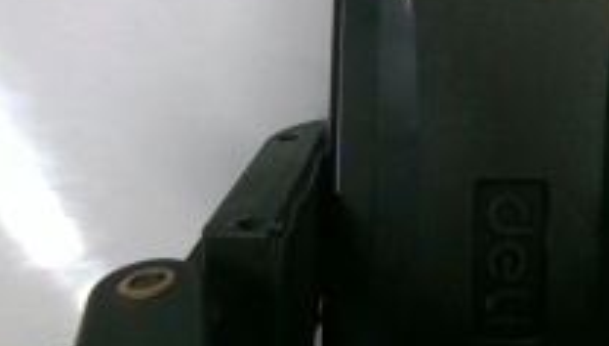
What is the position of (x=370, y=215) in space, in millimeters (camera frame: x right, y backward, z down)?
(8, -78, 5)

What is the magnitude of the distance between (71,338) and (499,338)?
7.5 cm

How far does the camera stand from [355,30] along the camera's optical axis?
7.9cm

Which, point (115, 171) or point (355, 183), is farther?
point (115, 171)

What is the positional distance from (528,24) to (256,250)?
41 millimetres

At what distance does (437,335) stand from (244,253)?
0.03 meters

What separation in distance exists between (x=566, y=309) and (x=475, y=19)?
37 mm

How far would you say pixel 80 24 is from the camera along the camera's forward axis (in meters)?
0.12

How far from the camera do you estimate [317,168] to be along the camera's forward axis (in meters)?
0.08

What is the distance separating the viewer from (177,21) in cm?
11.7

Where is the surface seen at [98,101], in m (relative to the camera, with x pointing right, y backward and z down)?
(-0.035, -0.118, -0.013)

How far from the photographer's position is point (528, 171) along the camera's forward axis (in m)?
0.07

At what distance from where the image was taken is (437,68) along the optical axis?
0.08m

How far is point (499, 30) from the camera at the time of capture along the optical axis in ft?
0.24

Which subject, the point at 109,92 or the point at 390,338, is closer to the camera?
the point at 390,338

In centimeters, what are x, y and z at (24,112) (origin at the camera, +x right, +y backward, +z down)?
(-4.6, -11.8, -1.1)

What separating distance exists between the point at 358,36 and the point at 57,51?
62mm

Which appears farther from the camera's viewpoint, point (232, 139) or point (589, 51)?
point (232, 139)

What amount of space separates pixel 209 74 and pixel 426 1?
51 mm

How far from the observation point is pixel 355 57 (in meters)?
0.08

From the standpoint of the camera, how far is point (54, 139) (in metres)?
0.12
